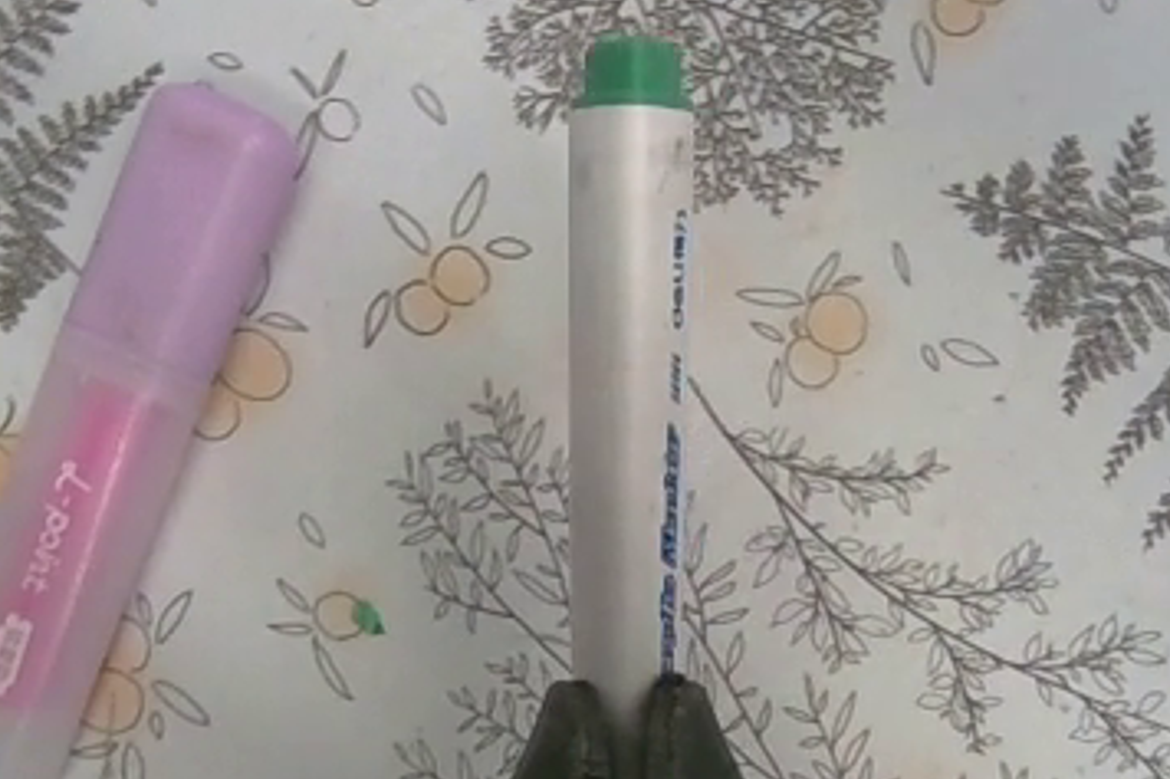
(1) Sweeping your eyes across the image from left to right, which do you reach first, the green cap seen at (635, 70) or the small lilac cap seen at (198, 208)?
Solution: the small lilac cap
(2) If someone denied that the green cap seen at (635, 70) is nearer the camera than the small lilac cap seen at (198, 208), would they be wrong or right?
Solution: wrong
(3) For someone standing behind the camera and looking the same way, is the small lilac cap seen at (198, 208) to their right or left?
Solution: left
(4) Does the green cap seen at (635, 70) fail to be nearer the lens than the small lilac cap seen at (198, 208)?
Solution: no
